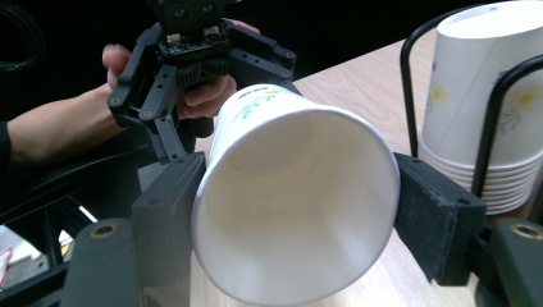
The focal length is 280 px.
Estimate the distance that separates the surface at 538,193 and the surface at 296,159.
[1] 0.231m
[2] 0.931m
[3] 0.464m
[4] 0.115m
4
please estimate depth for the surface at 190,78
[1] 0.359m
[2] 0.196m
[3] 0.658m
2
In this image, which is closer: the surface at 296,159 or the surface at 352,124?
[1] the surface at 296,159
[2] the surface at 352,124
2
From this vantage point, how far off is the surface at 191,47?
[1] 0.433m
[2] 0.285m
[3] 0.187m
3
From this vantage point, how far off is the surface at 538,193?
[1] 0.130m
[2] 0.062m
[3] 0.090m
1
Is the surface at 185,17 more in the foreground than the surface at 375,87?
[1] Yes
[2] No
1
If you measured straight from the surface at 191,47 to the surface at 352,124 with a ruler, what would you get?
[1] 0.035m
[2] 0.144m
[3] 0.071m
2
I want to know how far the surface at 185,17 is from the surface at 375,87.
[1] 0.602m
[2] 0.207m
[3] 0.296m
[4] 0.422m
3
